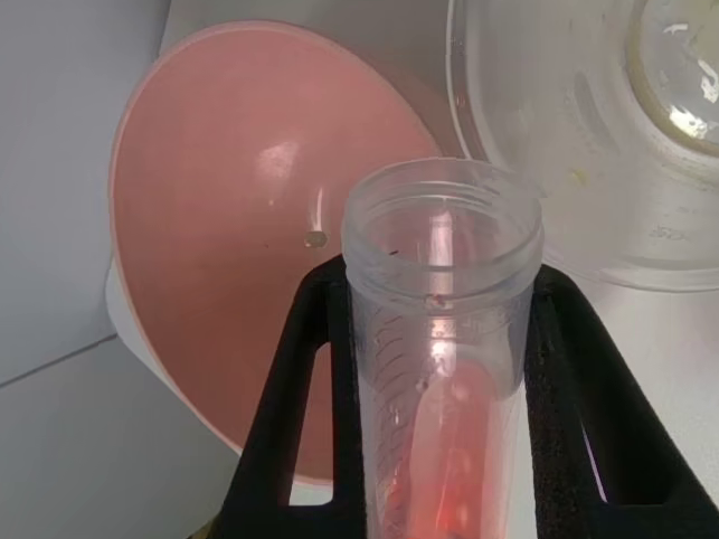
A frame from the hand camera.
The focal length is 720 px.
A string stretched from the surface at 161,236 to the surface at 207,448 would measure 44.0cm.
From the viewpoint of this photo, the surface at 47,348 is 39.2cm away.
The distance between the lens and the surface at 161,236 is 27.4cm.
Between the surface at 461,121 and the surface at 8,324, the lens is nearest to the surface at 461,121.
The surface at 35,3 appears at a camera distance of 27.1cm.
